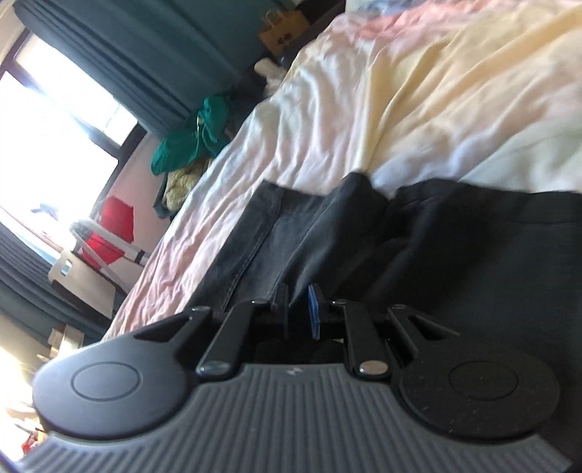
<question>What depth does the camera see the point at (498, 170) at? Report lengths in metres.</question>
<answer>about 0.166 metres</answer>
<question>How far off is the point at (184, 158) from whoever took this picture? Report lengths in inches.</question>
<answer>about 50.4 inches</answer>
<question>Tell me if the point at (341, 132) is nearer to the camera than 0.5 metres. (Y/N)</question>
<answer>Y</answer>
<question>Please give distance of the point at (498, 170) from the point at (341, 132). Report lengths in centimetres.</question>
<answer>about 20.9 centimetres</answer>
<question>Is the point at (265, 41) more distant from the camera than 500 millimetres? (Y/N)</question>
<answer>Y</answer>
